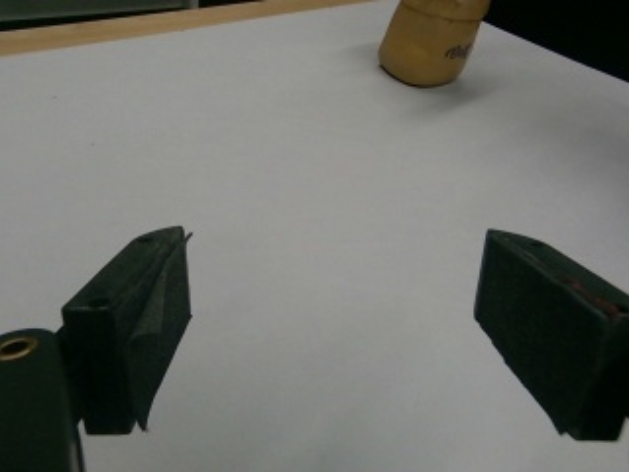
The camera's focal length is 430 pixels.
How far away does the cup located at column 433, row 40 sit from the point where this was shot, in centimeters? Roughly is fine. Roughly 37 cm.
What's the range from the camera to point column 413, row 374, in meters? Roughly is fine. Roughly 0.19 m.
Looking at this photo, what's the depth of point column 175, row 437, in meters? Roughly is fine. Roughly 0.15 m.
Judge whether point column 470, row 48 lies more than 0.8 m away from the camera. No.
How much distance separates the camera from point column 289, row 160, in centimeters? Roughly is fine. Roughly 29 cm.
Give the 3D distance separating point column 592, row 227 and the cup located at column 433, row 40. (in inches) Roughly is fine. Roughly 8 in.
